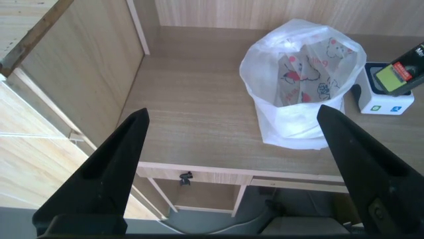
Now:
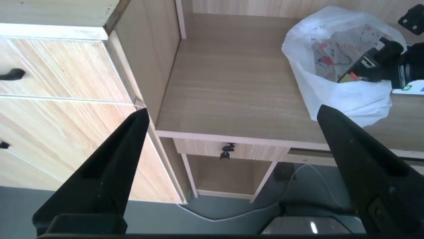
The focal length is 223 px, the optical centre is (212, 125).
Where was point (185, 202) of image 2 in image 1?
[164, 218]
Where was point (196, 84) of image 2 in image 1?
[154, 105]
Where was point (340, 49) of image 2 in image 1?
[309, 63]
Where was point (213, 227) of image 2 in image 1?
out of view
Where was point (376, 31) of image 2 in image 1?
[340, 45]
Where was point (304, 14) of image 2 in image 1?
[275, 26]
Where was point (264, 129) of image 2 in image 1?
[222, 155]
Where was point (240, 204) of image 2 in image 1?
[221, 219]
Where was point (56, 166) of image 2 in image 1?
[16, 190]
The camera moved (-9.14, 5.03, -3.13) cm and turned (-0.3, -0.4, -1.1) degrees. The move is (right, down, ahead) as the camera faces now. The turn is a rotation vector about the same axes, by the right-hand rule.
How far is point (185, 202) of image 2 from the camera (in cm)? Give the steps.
Same point in image 1: (164, 218)
Lens distortion: small
With the camera's turn undone = (164, 218) rotated by (0.3, 0.4, 1.1) degrees = (164, 216)
Shift in x = 164 − 185 = -21 px
Pixels from centre = 164 − 212 = -48 px
Depth = (focal length × move right − pixels from centre × move ahead) / shift = (223 × (-9.14) − (-48) × (-3.13)) / (-21) = (-2038.22 − 150.24) / (-21) = -2188.46 / (-21) = 104.2 cm
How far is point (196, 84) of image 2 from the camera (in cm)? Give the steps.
Same point in image 1: (154, 105)
Lens distortion: small
With the camera's turn undone = (154, 105) rotated by (0.3, 0.4, 1.1) degrees = (156, 103)
Shift in x = 156 − 196 = -40 px
Pixels from centre = 156 − 212 = -56 px
Depth = (focal length × move right − pixels from centre × move ahead) / shift = (223 × (-9.14) − (-56) × (-3.13)) / (-40) = (-2038.22 − 175.28) / (-40) = -2213.5 / (-40) = 55.3 cm
